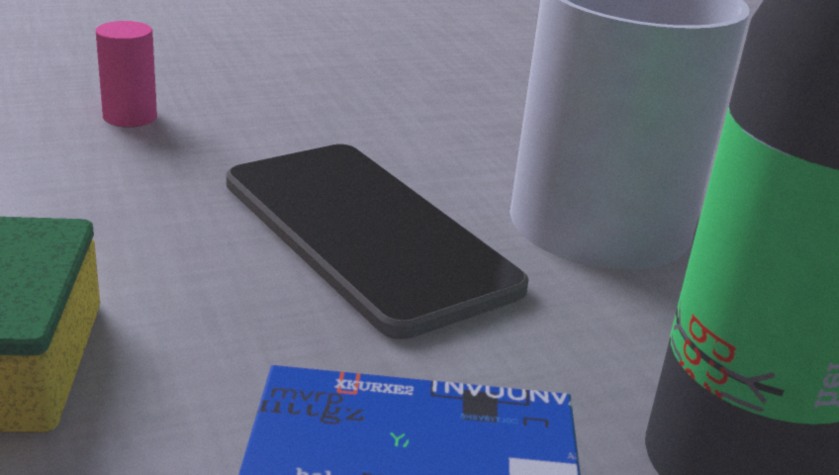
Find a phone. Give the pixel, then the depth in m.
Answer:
(376, 239), 0.403 m

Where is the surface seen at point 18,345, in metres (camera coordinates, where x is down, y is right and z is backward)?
(0.031, -0.114, -0.285)

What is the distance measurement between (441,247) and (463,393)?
17.3 cm

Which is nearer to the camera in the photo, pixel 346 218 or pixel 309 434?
pixel 309 434

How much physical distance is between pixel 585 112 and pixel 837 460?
16.0 cm

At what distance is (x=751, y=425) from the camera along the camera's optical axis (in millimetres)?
278

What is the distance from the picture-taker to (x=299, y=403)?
0.224 metres

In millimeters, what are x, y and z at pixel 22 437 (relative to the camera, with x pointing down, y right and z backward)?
(60, -119, -301)

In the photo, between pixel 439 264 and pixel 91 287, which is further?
pixel 439 264

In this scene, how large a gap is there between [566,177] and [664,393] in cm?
12.3

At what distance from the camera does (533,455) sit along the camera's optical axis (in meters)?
0.216

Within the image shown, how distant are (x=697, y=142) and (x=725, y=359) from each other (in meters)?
0.140

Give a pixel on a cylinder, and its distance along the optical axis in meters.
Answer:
(127,73), 0.480 meters

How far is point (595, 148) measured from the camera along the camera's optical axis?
391mm

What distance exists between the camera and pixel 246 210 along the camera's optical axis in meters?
0.433

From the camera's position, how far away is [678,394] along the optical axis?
0.970ft

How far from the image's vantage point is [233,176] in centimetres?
44.1

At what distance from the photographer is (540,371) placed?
1.150ft
